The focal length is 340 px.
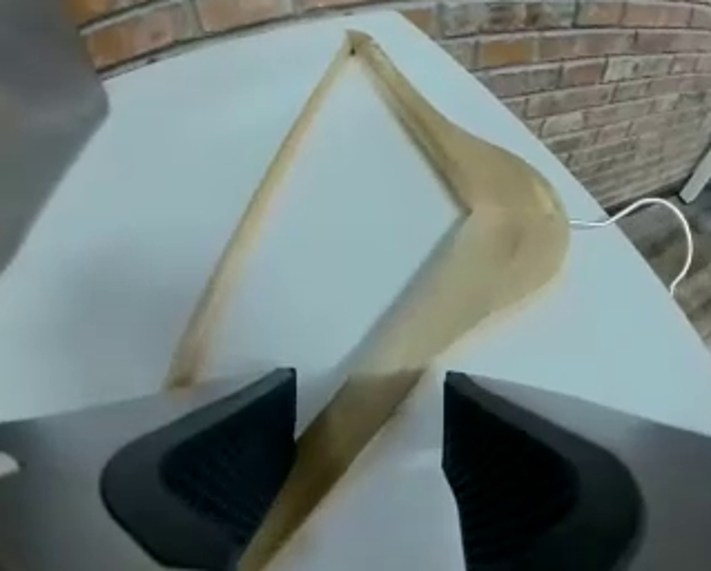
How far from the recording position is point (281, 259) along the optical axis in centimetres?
15.5

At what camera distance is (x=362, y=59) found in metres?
0.243

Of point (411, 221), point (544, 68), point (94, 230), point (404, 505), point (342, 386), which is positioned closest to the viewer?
point (404, 505)

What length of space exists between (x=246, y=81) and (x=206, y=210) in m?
0.151

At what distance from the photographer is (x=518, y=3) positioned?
330 millimetres

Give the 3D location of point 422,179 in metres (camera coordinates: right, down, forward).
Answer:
(0.035, -0.055, 0.169)

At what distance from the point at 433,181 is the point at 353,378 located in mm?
106

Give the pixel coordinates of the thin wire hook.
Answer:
[651,228]

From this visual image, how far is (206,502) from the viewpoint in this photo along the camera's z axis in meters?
0.081

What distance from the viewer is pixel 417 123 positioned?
7.37 inches

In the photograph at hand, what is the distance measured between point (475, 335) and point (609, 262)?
77 mm

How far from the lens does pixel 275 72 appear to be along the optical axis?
9.88 inches

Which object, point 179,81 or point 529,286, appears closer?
point 529,286

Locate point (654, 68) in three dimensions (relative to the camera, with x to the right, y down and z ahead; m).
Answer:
(0.636, -0.425, 0.459)

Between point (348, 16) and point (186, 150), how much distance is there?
10.29 inches

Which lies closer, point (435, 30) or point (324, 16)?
point (324, 16)

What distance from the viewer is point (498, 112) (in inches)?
7.52

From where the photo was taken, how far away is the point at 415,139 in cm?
18.5
